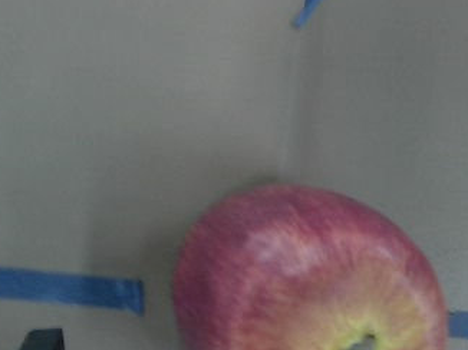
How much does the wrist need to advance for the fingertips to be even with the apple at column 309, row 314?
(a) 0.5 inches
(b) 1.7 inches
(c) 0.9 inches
a
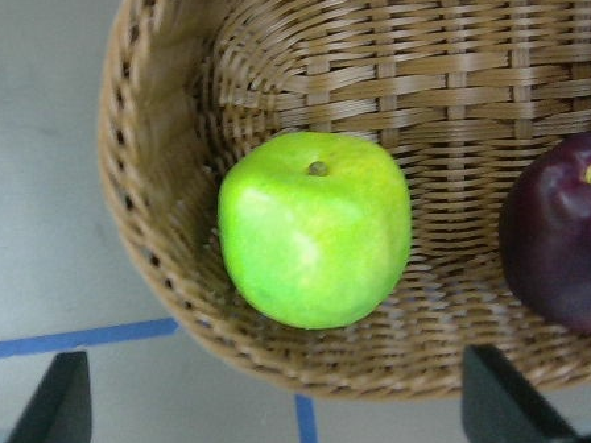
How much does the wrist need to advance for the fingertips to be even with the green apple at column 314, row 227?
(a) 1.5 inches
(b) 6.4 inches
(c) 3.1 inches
c
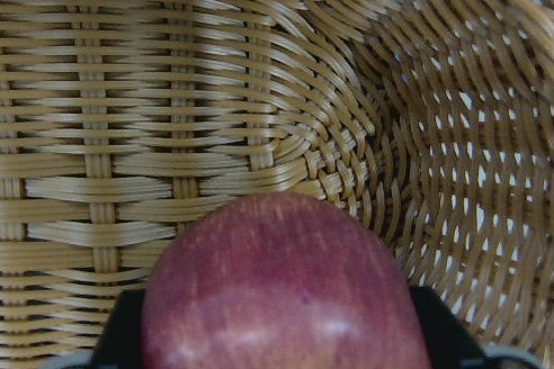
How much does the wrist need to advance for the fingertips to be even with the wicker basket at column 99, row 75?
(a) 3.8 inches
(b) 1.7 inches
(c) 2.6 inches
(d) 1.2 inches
d
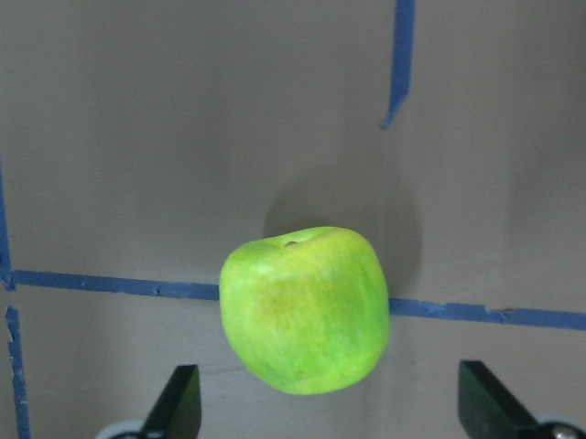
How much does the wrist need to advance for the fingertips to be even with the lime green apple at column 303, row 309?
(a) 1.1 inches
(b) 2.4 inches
a
